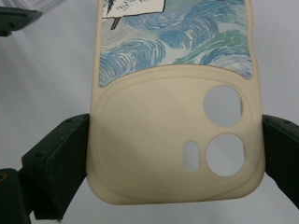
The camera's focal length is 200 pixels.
### Find the depth of the phone case near column 175, row 135. I need it in cm. Use a full sentence.
From where the picture was taken, the phone case near column 175, row 135 is about 7.9 cm away.

### i need the depth for point column 141, row 55
I need it in cm. Use a full sentence.
Point column 141, row 55 appears at a camera distance of 8.5 cm.

### In this picture, how far from the camera is point column 215, row 91? I need it in cm. Use a full sentence.
Point column 215, row 91 is at a depth of 23.8 cm.

### Checking: how far is point column 141, row 55 from the phone case near column 175, row 135? I need it in cm. Use a full sentence.
Point column 141, row 55 and the phone case near column 175, row 135 sit about 3.6 cm from each other.

### Please tell me the depth of point column 124, row 75 as seen from the camera. I need it in cm. Use a full sentence.
The z-distance from the camera to point column 124, row 75 is 8.4 cm.

### Can you tell how far point column 175, row 190 is from the camera? I need it in cm. Use a full sentence.
From the viewpoint of this photo, point column 175, row 190 is 8.1 cm away.

### In this picture, how far from the camera is point column 202, row 172? I need it in cm. Use a full sentence.
The range from the camera to point column 202, row 172 is 8.1 cm.

### Depth estimate for point column 148, row 36, please. I need it in cm. Use a full sentence.
The distance between the lens and point column 148, row 36 is 8.7 cm.

